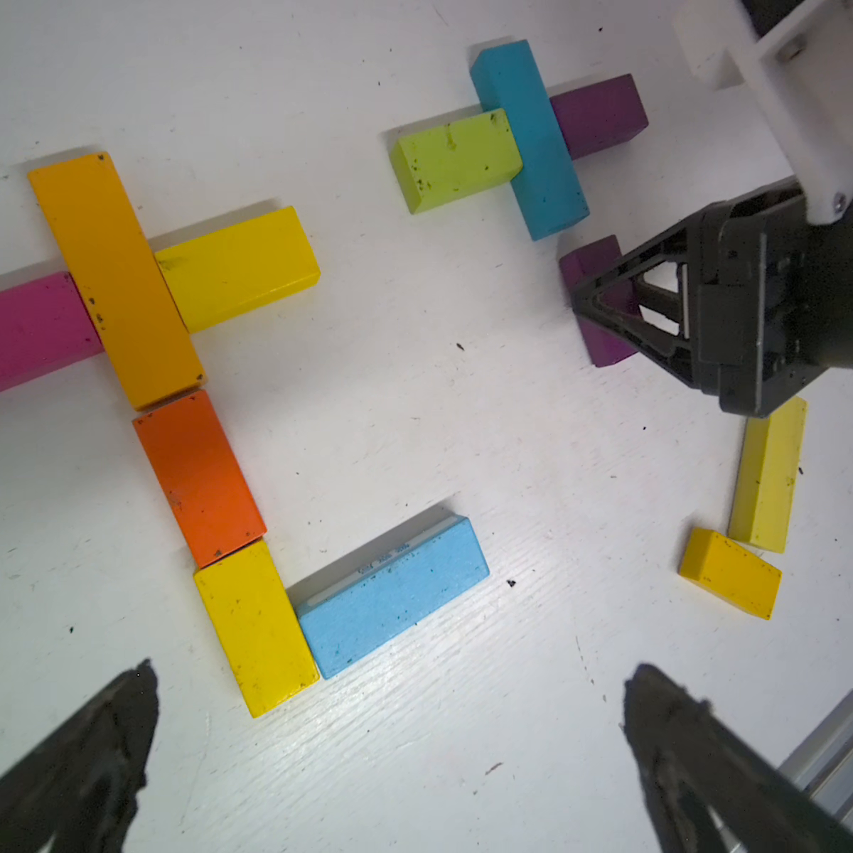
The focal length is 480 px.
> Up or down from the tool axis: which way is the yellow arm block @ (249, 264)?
up
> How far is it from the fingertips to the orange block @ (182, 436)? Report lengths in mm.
131 millimeters
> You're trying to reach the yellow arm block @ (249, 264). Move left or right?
left
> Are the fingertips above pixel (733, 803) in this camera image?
yes
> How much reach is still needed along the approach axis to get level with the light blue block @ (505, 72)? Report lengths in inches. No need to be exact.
9 inches
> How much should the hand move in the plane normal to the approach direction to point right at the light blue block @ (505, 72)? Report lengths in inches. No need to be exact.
right by 2 inches / up by 5 inches
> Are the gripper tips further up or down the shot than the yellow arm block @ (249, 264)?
down
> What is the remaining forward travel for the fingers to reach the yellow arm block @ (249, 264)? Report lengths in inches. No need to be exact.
6 inches
